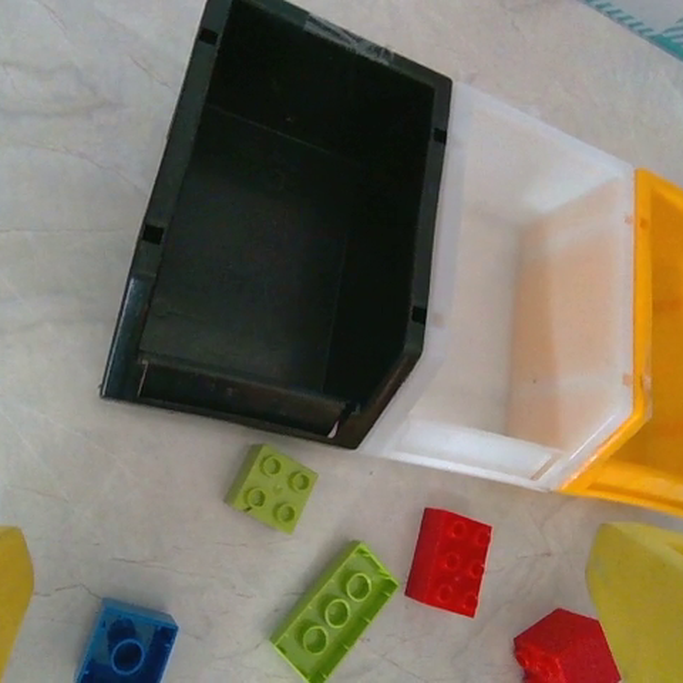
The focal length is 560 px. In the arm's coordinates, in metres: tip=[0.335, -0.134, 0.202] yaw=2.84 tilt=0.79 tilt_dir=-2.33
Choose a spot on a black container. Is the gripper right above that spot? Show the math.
Black container: pixel (283, 242)
Going straight down, the gripper lands at: (147, 506)
Offset right in the image ≈ 0.064 m
Offset up in the image ≈ 0.136 m
Image right, in the arm's axes = (cos(yaw), sin(yaw)) = (cos(2.84), sin(2.84)) = (-0.955, 0.297)
Image up, in the arm's axes = (-sin(yaw), cos(yaw)) = (-0.297, -0.955)
Move = offset right * image right + offset up * image up = 0.064 * (-0.955, 0.297) + 0.136 * (-0.297, -0.955) = (-0.102, -0.111) m
Target = tip + move = (0.335, -0.134) + (-0.102, -0.111) = (0.233, -0.245) m
Distance to move = sqrt((-0.102)^2 + (-0.111)^2) = 0.151 m
Lined up (within 0.02 m)? 0.151 >= 0.02, so no
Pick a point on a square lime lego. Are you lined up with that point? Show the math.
Square lime lego: pixel (272, 485)
Going straight down, the gripper lands at: (147, 506)
Offset right in the image ≈ 0.054 m
Offset up in the image ≈ 0.008 m
Image right, in the arm's axes = (cos(yaw), sin(yaw)) = (cos(2.84), sin(2.84)) = (-0.955, 0.297)
Image up, in the arm's axes = (-sin(yaw), cos(yaw)) = (-0.297, -0.955)
Move = offset right * image right + offset up * image up = 0.054 * (-0.955, 0.297) + 0.008 * (-0.297, -0.955) = (-0.054, 0.008) m
Target = tip + move = (0.335, -0.134) + (-0.054, 0.008) = (0.281, -0.126) m
Distance to move = sqrt((-0.054)^2 + 0.008^2) = 0.055 m
Lined up (within 0.02 m)? 0.055 >= 0.02, so no
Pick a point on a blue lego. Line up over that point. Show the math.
Blue lego: pixel (127, 643)
Going straight down, the gripper lands at: (147, 506)
Offset right in the image ≈ -0.007 m
Offset up in the image ≈ -0.054 m
Image right, in the arm's axes = (cos(yaw), sin(yaw)) = (cos(2.84), sin(2.84)) = (-0.955, 0.297)
Image up, in the arm's axes = (-sin(yaw), cos(yaw)) = (-0.297, -0.955)
Move = offset right * image right + offset up * image up = -0.007 * (-0.955, 0.297) + (-0.054) * (-0.297, -0.955) = (0.023, 0.049) m
Target = tip + move = (0.335, -0.134) + (0.023, 0.049) = (0.358, -0.085) m
Distance to move = sqrt(0.023^2 + 0.049^2) = 0.054 m
Lined up to begin with (within 0.02 m)? 0.054 >= 0.02, so no
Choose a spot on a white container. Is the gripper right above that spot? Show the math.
White container: pixel (525, 313)
Going straight down, the gripper lands at: (147, 506)
Offset right in the image ≈ 0.222 m
Offset up in the image ≈ 0.110 m
Image right, in the arm's axes = (cos(yaw), sin(yaw)) = (cos(2.84), sin(2.84)) = (-0.955, 0.297)
Image up, in the arm's axes = (-sin(yaw), cos(yaw)) = (-0.297, -0.955)
Move = offset right * image right + offset up * image up = 0.222 * (-0.955, 0.297) + 0.110 * (-0.297, -0.955) = (-0.245, -0.039) m
Target = tip + move = (0.335, -0.134) + (-0.245, -0.039) = (0.090, -0.173) m
Distance to move = sqrt((-0.245)^2 + (-0.039)^2) = 0.248 m
Lined up (within 0.02 m)? 0.248 >= 0.02, so no
